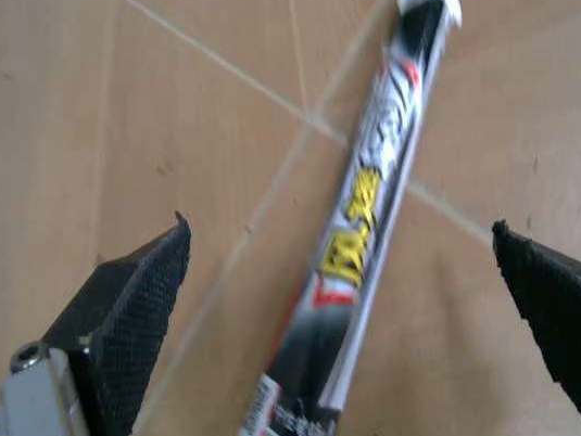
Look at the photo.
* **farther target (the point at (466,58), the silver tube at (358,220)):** point at (466,58)
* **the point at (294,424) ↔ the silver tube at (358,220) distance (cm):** 7.2
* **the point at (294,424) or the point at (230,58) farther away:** point at (230,58)
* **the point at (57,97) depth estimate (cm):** 28.2
